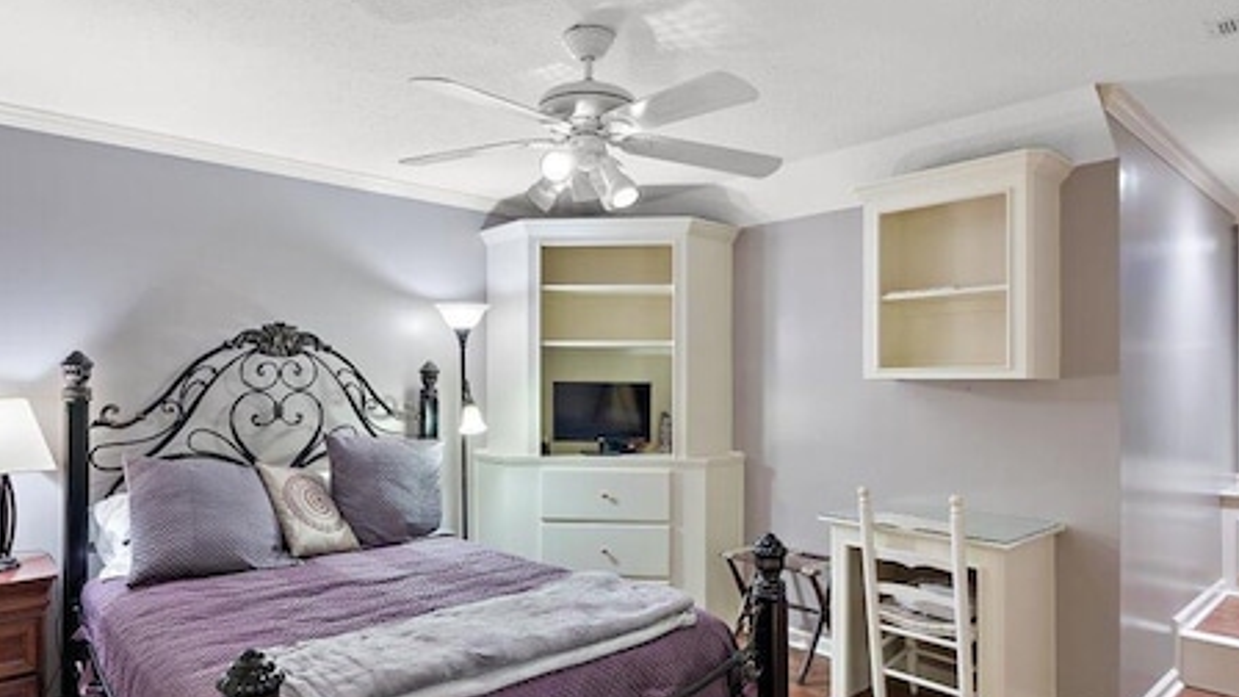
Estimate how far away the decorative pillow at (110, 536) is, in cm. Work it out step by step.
Edges: (110, 496), (116, 578)
Actual size ≈ 32.7 cm
Size in pixels = √((116 - 110)² + (578 - 496)²) = 82 px
Focal length ≈ 800 px
Distance = focal length × actual size / size in pixels = 800 × 32.7 / 82 = 319.0 cm
